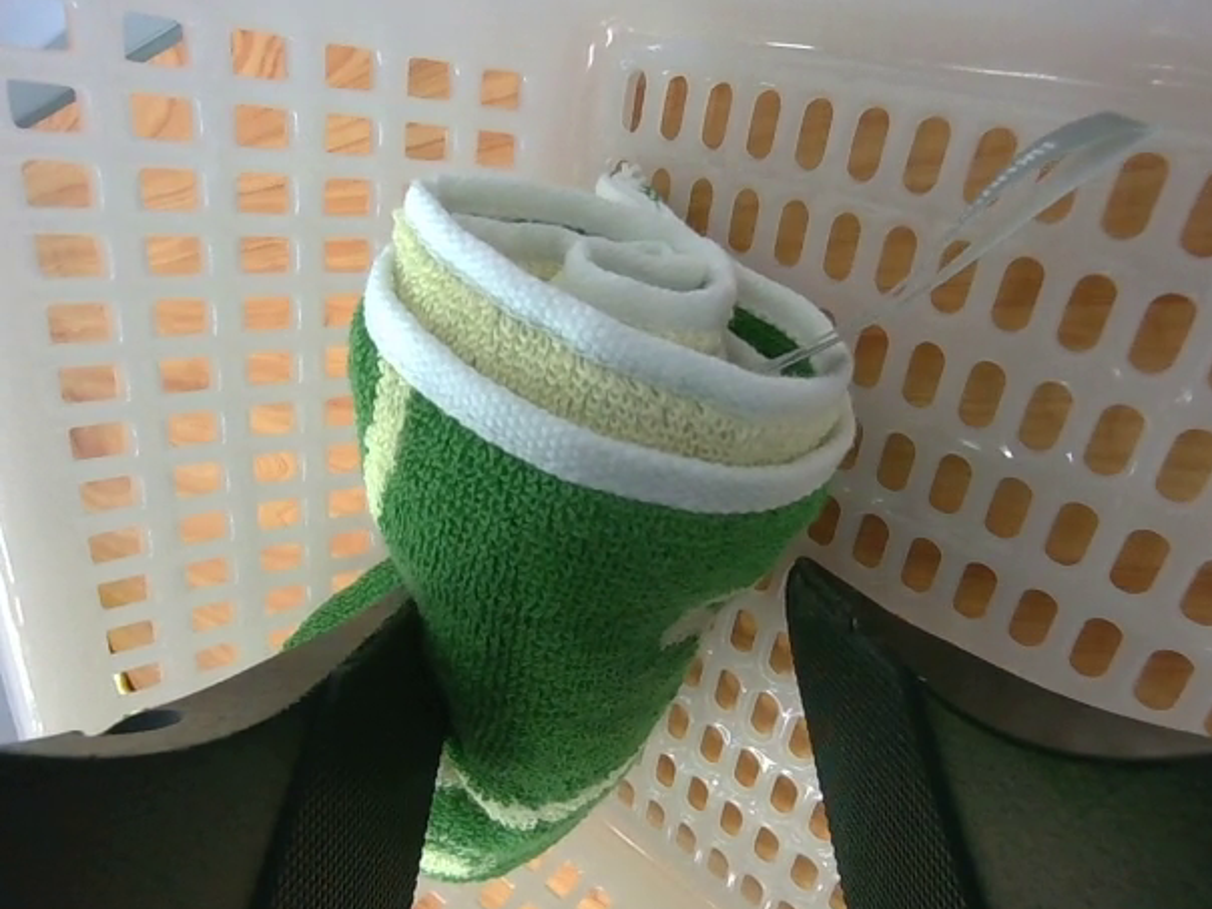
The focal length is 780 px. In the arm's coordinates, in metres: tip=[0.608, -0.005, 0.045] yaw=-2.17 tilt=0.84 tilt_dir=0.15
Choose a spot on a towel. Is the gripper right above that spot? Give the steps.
Towel: pixel (586, 468)
Where the gripper would land: (699, 537)
Gap right in the image ~ 0.026 m (as if seen from straight overhead; perspective puts the point's pixel left of the landing spot)
Gap up in the image ~ 0.036 m
Image right, in the arm's axes = (cos(yaw), sin(yaw)) = (cos(-2.17), sin(-2.17)) = (-0.564, -0.826)
Image up, in the arm's axes = (-sin(yaw), cos(yaw)) = (0.826, -0.564)
Move = gap right * image right + gap up * image up = 0.026 * (-0.564, -0.826) + 0.036 * (0.826, -0.564) = (0.015, -0.042) m
New position = tip + move = (0.608, -0.005) + (0.015, -0.042) = (0.623, -0.047) m
Distance to move = sqrt(0.015**2 + (-0.042)**2) = 0.045 m
Lined up (within 0.02 m)? 0.045 >= 0.02, so no
